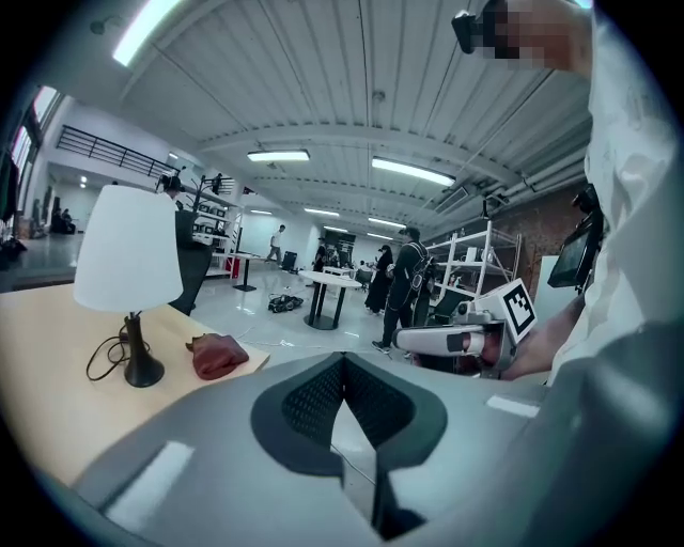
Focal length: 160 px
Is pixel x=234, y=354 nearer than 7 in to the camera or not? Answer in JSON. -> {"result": false}
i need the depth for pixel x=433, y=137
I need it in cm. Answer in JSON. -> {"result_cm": 154.6}
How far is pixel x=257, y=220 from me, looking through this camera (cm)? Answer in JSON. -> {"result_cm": 494.2}
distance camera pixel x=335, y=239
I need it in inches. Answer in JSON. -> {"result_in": 203.1}
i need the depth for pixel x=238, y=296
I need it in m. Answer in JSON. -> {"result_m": 2.641}
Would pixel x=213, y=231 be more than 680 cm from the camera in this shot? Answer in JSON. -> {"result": false}
